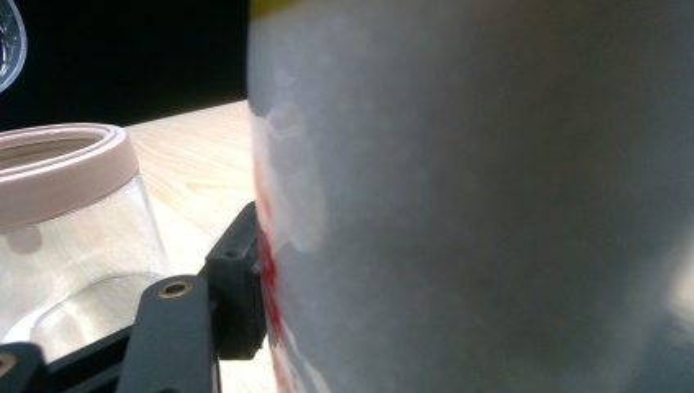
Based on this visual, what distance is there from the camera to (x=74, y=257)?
0.137m

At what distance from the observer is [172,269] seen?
0.222m

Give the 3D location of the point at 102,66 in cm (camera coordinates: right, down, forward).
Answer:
(-38.5, -20.5, 55.8)

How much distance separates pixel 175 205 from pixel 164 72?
0.428 meters

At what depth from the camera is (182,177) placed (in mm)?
355

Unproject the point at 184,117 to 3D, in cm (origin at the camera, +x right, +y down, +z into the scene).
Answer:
(-26.3, -12.9, 57.5)

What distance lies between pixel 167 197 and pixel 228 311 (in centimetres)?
28.1

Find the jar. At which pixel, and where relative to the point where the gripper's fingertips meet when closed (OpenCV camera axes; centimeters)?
[69,221], offset (-11.1, 0.3, 1.8)

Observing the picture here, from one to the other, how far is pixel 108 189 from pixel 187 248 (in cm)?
11.0

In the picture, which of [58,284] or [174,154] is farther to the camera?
[174,154]

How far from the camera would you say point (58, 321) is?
0.472 feet

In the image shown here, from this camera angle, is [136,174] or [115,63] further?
[115,63]

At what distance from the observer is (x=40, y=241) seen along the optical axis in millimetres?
128

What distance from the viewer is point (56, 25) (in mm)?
507

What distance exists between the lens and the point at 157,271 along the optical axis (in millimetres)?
175

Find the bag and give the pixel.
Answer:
(491,197)

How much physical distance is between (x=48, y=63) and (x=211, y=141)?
297 millimetres

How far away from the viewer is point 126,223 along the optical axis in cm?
15.3

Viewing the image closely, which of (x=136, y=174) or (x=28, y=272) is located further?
(x=136, y=174)
